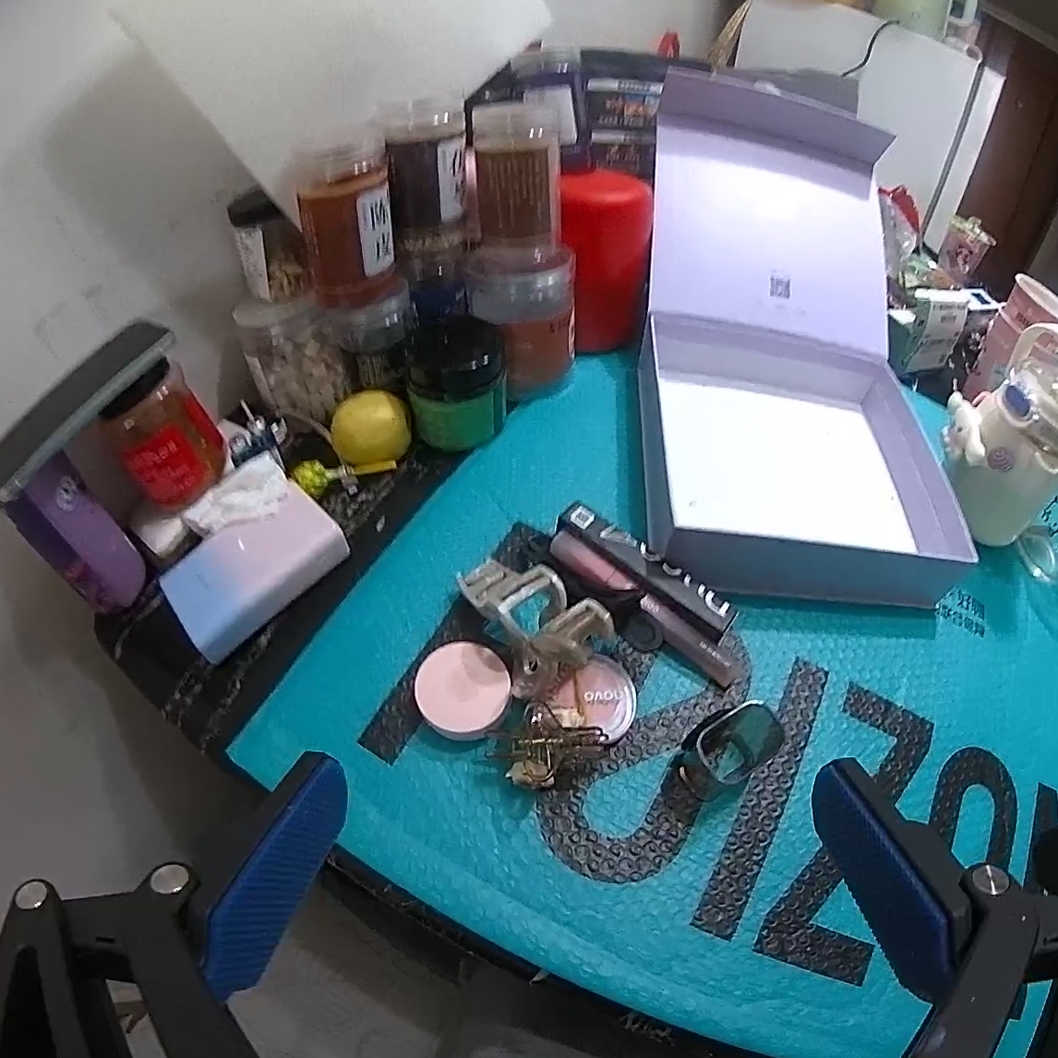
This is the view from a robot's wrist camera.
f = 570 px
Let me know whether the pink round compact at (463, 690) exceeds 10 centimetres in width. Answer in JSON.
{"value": false}
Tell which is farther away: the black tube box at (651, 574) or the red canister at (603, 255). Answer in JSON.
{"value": "red canister"}
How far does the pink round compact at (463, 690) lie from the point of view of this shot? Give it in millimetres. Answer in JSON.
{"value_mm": 284}
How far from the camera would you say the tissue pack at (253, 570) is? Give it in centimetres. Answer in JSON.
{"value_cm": 30.5}
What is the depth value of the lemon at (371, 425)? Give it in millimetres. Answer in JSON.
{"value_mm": 355}
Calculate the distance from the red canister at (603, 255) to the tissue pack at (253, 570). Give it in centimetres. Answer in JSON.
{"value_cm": 34.2}
